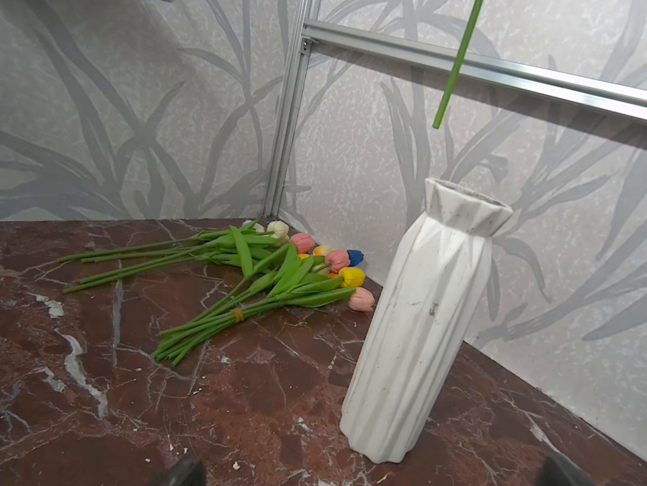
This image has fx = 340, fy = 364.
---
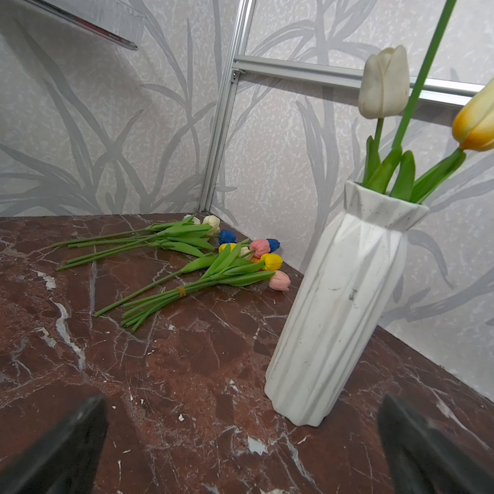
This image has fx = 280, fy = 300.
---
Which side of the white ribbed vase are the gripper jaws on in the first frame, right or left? left
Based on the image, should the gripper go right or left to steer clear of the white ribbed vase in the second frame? left
